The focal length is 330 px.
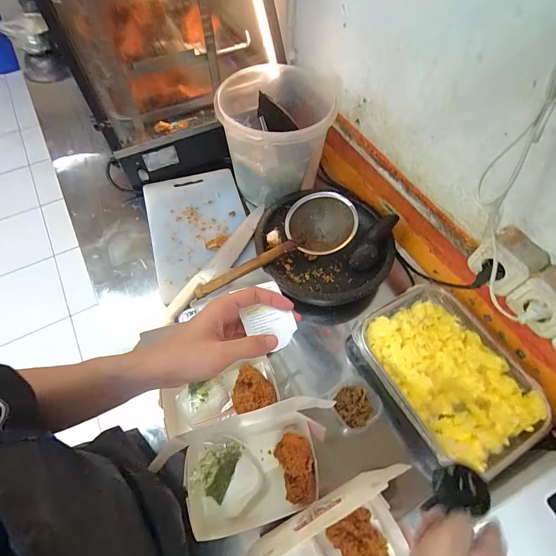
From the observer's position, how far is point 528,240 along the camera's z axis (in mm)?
496

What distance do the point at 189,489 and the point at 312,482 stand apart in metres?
0.178

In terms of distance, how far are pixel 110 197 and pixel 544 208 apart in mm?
912

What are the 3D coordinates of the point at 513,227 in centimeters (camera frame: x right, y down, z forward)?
(36.8, -7.9, 50.8)

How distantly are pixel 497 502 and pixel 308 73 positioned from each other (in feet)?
2.830

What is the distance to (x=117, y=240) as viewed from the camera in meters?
0.774

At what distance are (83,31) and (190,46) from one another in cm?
22.5

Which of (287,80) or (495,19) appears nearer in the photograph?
(495,19)

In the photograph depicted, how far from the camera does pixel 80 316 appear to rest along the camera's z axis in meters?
1.609

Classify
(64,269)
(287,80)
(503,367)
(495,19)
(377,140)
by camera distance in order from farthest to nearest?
1. (64,269)
2. (287,80)
3. (377,140)
4. (503,367)
5. (495,19)

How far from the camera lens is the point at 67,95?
50.51 inches

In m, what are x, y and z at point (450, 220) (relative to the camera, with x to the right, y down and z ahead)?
(0.319, -0.106, 0.603)

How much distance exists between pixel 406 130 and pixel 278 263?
0.354 m

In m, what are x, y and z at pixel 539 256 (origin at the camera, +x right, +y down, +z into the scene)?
(0.391, -0.033, 0.486)

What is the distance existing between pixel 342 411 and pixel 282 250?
326 mm

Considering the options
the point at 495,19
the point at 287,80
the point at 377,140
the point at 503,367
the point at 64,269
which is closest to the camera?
the point at 495,19

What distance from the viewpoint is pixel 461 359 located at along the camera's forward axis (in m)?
0.569

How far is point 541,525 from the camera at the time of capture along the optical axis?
0.436 m

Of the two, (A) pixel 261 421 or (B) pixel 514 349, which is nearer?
(A) pixel 261 421

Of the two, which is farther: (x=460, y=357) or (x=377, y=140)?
(x=377, y=140)

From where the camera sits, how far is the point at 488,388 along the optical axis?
54.7 centimetres

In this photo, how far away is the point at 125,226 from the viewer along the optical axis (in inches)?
31.39

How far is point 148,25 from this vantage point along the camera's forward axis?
781mm
